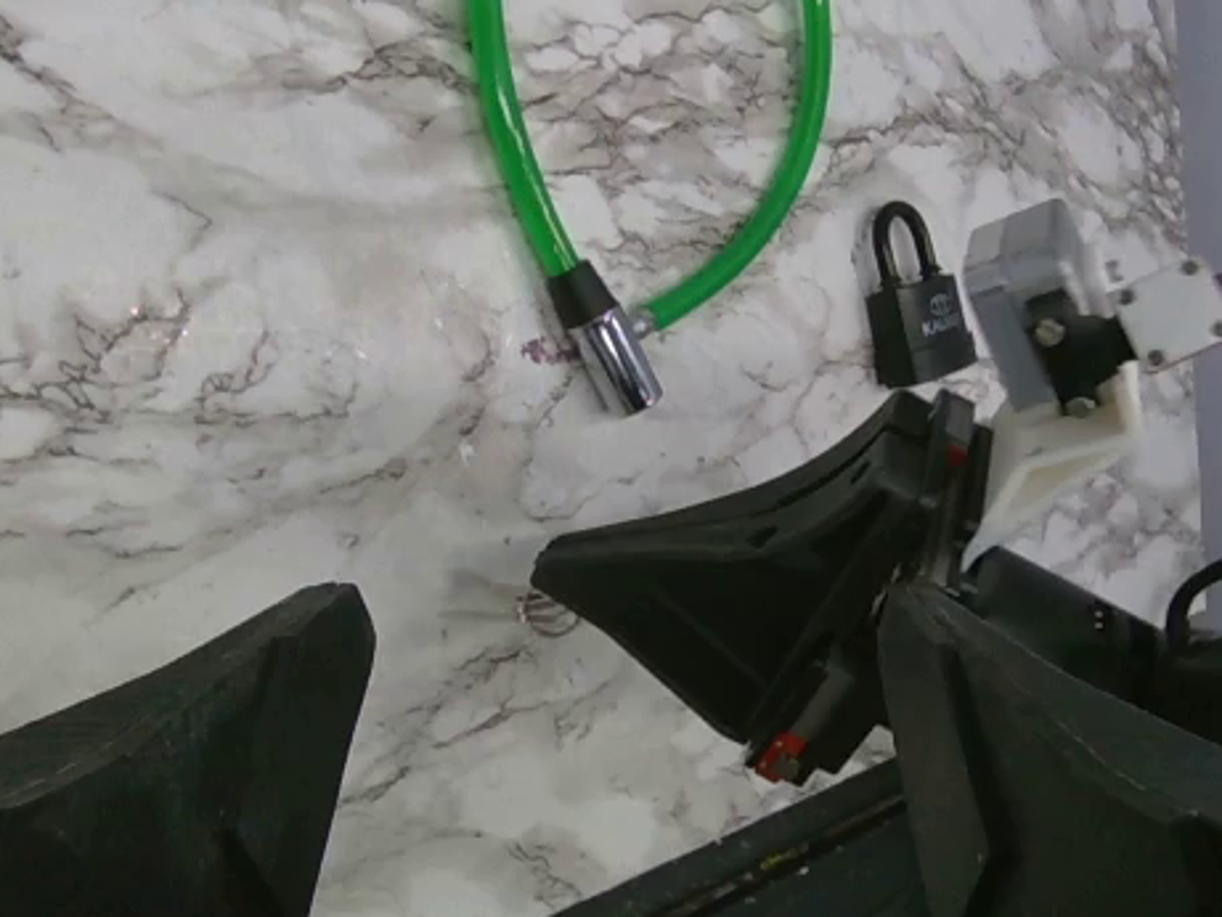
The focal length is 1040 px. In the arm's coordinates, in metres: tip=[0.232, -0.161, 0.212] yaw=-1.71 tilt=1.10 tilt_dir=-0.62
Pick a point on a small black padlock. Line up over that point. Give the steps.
Small black padlock: at (905, 322)
Going straight down, the gripper lands at: (173, 565)
Offset right in the image: about 0.319 m
Offset up in the image: about 0.107 m
Image right, in the arm's axes = (cos(yaw), sin(yaw)) = (cos(-1.71), sin(-1.71)) = (-0.139, -0.990)
Image up, in the arm's axes = (-sin(yaw), cos(yaw)) = (0.990, -0.139)
Move = offset right * image right + offset up * image up = 0.319 * (-0.139, -0.990) + 0.107 * (0.990, -0.139) = (0.062, -0.331) m
Goal = tip + move = (0.232, -0.161) + (0.062, -0.331) = (0.294, -0.492) m
Distance to move = sqrt(0.062^2 + (-0.331)^2) = 0.337 m
Already lined up (within 0.02 m)? 0.337 >= 0.02, so no
